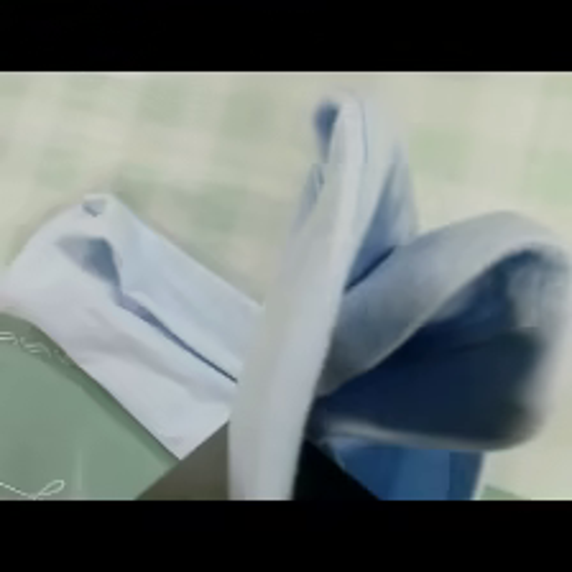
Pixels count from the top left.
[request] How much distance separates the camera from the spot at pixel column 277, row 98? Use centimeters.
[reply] 48.3 cm.
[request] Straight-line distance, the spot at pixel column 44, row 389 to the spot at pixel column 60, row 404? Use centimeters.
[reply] 1.8 cm.
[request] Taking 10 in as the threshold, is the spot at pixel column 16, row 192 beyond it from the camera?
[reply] Yes.
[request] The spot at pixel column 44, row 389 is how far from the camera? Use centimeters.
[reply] 44.6 cm.
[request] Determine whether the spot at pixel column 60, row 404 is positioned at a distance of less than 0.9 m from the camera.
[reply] Yes.
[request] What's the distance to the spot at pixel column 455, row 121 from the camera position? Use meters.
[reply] 0.443 m.
